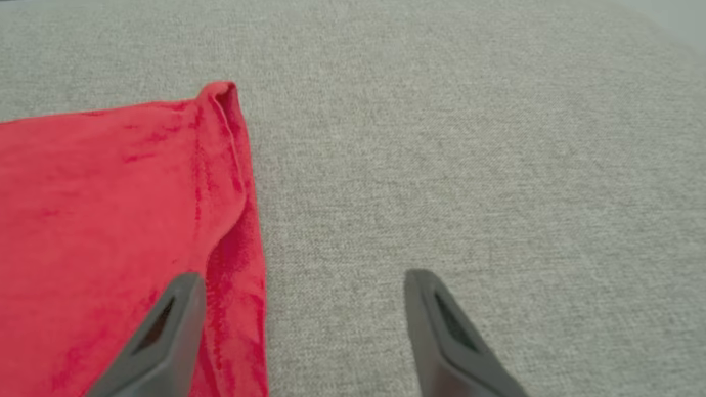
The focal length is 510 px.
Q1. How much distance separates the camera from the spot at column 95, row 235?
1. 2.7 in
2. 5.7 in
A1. 2

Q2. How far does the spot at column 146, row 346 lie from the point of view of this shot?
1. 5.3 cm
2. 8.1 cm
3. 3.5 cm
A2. 2

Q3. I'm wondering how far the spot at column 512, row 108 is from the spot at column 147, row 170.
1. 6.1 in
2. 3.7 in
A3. 1

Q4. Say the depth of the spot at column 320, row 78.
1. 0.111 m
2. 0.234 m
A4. 2

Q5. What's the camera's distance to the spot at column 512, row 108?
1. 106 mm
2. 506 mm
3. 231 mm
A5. 3

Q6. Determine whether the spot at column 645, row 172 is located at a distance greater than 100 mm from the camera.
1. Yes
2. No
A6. 1

